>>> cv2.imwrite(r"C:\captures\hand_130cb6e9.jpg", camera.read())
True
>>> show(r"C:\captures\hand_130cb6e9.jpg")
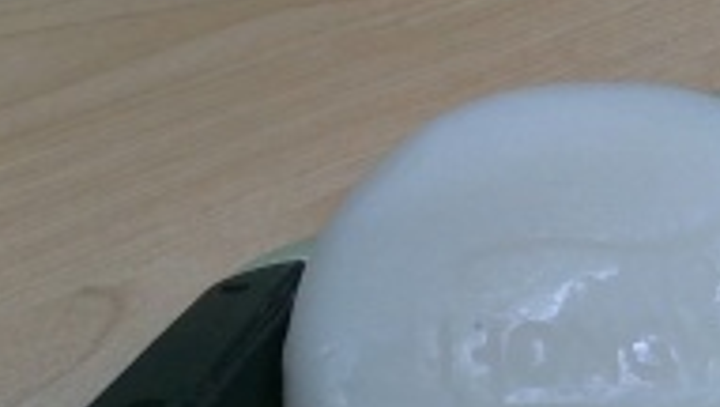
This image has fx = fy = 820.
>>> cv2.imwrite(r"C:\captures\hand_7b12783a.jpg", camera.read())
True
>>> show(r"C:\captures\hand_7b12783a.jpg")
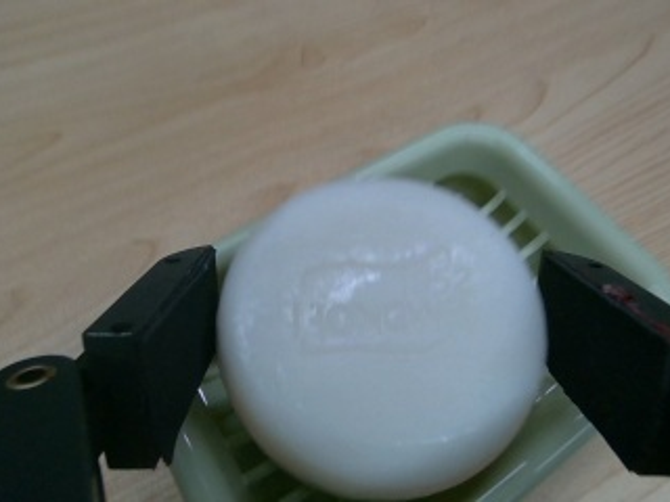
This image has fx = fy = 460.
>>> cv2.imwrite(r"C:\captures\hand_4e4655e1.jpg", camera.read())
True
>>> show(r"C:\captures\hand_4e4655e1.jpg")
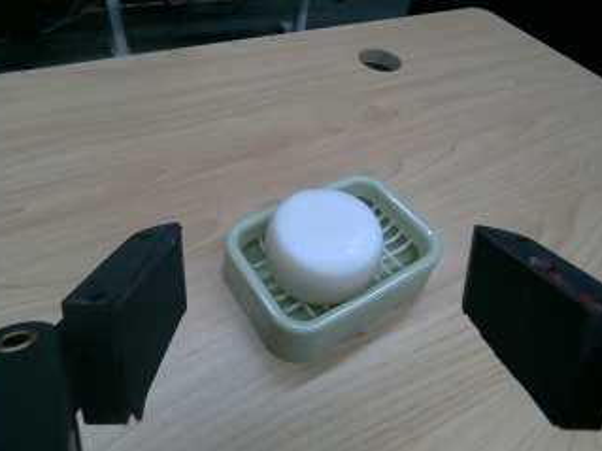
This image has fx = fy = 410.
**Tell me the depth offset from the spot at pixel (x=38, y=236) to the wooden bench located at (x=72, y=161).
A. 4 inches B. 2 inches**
B.

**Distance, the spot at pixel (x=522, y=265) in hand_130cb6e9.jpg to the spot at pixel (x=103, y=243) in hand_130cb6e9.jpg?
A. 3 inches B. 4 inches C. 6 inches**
B.

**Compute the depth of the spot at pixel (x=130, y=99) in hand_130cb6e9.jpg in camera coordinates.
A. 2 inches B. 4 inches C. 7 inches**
C.

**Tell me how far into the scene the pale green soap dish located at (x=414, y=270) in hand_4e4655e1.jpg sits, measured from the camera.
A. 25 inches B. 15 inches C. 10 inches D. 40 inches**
C.

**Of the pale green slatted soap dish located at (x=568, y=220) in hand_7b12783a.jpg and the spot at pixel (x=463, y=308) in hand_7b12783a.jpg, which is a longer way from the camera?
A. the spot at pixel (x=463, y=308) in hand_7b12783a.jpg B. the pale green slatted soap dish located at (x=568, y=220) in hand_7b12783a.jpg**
B.

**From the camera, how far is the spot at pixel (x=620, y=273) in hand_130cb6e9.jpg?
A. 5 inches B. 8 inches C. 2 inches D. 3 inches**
D.

